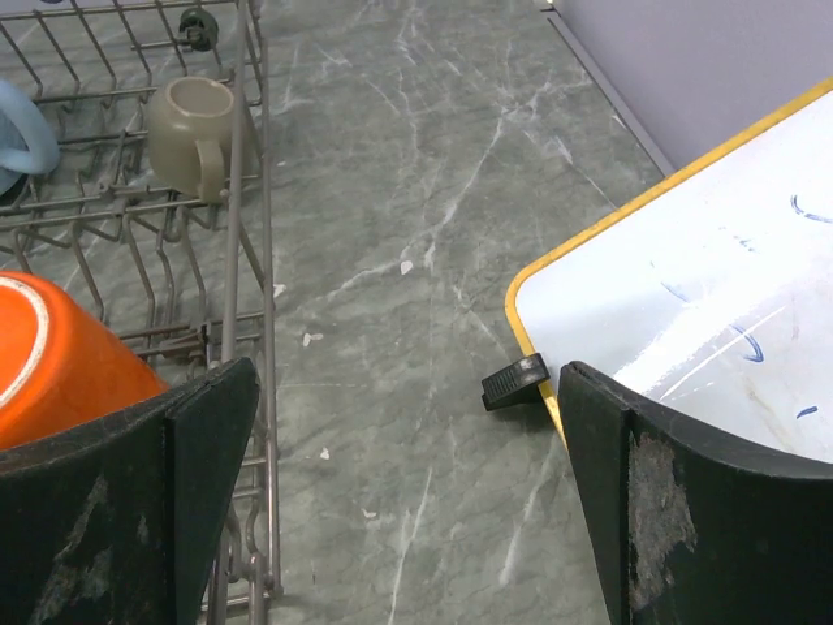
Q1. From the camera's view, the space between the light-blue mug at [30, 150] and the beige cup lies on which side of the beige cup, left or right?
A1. left

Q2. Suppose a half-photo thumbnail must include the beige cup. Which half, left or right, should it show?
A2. left

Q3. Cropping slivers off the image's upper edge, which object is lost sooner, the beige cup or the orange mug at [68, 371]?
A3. the beige cup

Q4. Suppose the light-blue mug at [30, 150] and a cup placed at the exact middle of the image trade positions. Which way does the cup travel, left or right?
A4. left

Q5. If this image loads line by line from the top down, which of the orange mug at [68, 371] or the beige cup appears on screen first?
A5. the beige cup

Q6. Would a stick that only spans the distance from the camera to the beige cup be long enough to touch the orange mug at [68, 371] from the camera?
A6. yes

